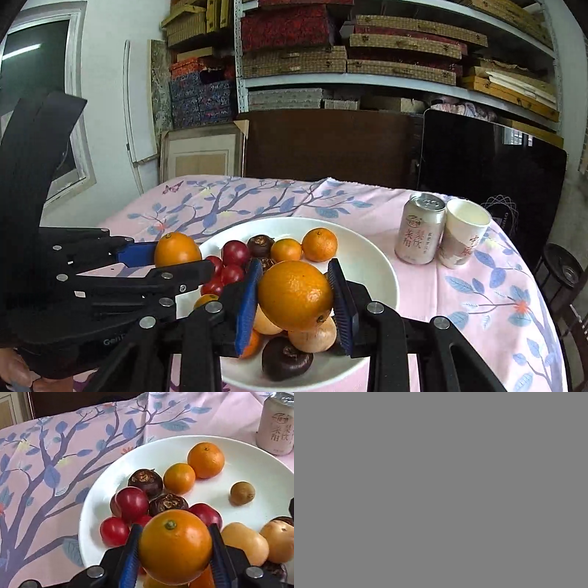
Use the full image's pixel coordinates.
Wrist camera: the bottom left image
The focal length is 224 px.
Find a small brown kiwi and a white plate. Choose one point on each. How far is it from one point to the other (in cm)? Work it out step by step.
Small brown kiwi: pixel (241, 493), depth ≈ 24.9 cm
White plate: pixel (271, 469), depth ≈ 27.4 cm
Gap across the image ≈ 5.8 cm
Depth gap = 27.4 − 24.9 = 2.5 cm
Straight-line distance = √(gap across the image² + depth gap²) = √(5.8² + 2.5²) = 6.3 cm
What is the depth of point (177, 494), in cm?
26.2
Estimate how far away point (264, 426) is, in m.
0.320
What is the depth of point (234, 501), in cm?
25.7
